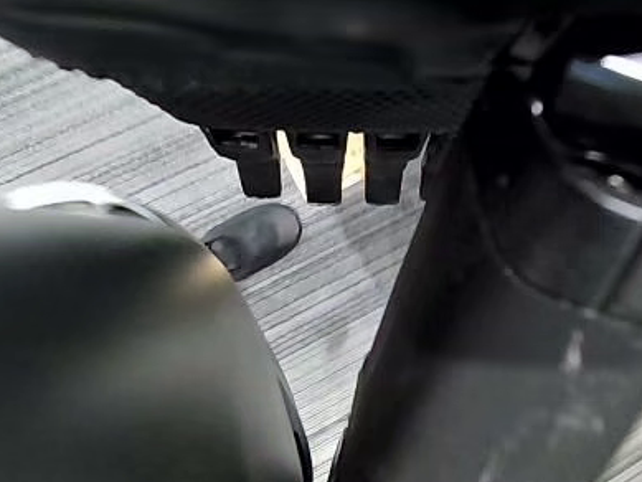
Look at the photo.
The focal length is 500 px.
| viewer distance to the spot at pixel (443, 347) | 5.8 cm |
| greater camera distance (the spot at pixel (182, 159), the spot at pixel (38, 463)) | the spot at pixel (182, 159) |
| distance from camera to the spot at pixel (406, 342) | 6.4 cm |
